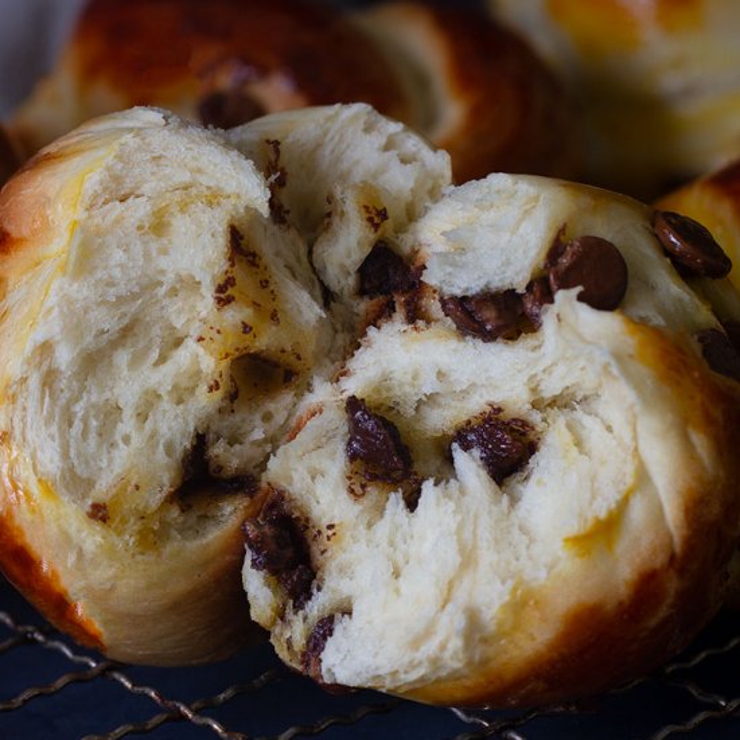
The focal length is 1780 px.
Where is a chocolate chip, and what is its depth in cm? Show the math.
Position in the image: (281, 548)
Edges: (264, 503), (303, 606)
Size in the image = √((303 − 264)² + (606 − 503)²) = 110 px
Actual size ≈ 1.3 cm
Distance = focal length × actual size ÷ size in the image = 1780 × 1.3 ÷ 110 = 21.0 cm
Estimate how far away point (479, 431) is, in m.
0.209
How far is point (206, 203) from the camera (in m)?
0.213
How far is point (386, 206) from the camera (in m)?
0.221
